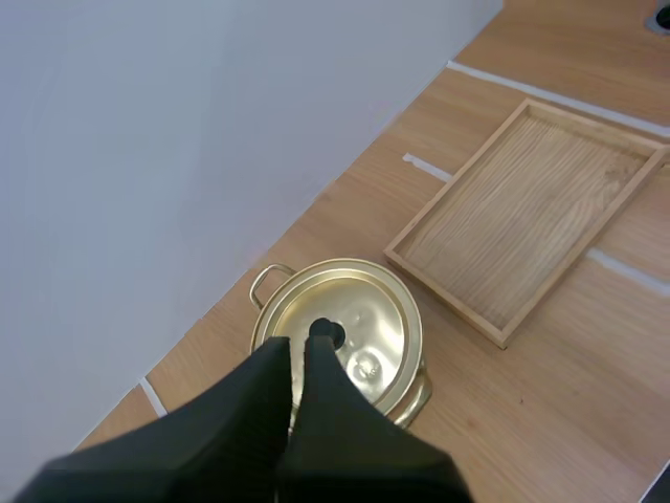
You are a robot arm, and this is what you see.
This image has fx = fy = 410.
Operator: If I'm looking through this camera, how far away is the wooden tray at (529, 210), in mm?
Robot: 436 millimeters
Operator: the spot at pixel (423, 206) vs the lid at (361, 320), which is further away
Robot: the spot at pixel (423, 206)
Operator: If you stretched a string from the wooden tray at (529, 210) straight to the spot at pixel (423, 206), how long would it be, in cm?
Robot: 11.8 centimeters
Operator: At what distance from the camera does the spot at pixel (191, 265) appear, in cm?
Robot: 47.9 centimeters
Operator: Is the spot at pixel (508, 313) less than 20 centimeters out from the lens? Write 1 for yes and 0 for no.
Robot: 0
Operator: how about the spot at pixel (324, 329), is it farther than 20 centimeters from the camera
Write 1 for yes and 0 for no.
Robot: 1
